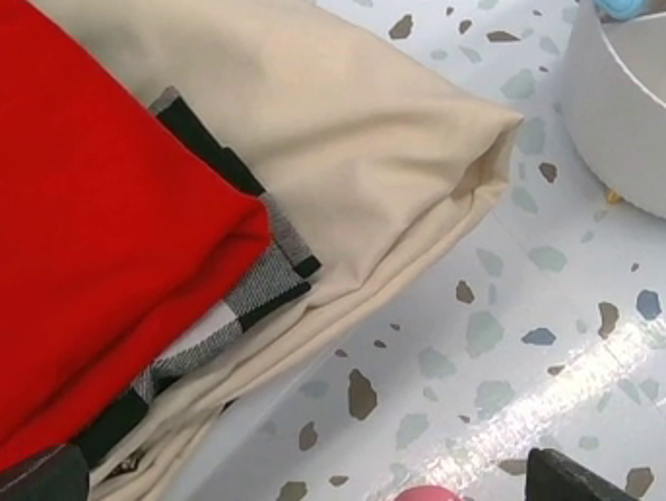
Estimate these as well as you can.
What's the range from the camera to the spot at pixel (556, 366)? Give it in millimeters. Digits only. 361
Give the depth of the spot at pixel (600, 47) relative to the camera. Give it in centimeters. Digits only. 32.5
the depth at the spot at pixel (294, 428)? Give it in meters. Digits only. 0.358
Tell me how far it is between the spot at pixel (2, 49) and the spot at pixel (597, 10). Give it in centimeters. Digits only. 22.9
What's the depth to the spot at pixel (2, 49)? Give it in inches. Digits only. 10.0
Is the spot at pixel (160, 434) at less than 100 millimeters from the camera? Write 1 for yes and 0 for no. 0
